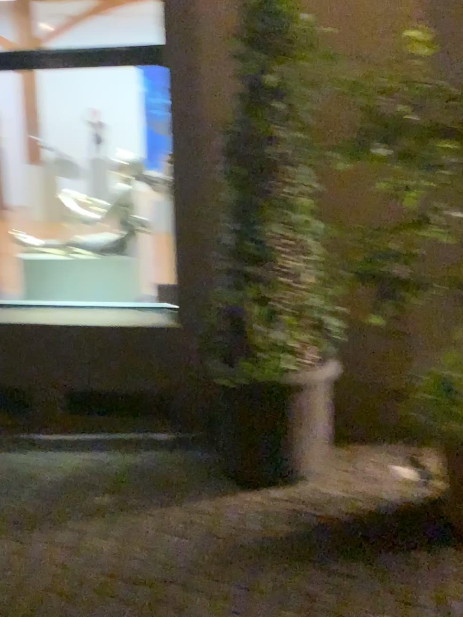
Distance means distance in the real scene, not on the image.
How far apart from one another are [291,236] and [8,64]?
181cm

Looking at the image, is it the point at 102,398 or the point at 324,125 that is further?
the point at 102,398

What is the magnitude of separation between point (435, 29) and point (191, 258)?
1525mm

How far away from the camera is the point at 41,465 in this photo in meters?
3.74

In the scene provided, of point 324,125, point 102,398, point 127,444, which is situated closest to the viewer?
point 324,125

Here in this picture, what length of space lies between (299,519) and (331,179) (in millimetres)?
1537

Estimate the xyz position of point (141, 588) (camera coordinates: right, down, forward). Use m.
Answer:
(-0.32, 0.99, 2.72)

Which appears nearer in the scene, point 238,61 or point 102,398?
point 238,61

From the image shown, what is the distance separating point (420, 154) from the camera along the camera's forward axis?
2.63 metres

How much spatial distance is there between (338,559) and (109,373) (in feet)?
5.86

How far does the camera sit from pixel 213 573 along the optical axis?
2.78 m

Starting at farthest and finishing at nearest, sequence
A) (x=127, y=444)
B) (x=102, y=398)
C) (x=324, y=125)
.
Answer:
(x=102, y=398) > (x=127, y=444) > (x=324, y=125)

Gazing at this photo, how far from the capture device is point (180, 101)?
11.8 feet

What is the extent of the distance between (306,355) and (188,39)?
1.58 meters

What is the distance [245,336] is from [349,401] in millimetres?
672

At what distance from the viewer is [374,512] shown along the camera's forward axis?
3.08 metres

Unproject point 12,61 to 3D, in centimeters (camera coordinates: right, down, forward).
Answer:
(-113, -128, 388)

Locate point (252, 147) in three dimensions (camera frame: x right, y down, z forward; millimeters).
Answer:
(94, -725, 3418)

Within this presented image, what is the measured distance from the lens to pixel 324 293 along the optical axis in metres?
3.20

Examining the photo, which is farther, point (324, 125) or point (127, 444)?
point (127, 444)

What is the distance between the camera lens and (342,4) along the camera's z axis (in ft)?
11.6

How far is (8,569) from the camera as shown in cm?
288

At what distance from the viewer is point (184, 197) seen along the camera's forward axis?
12.0ft
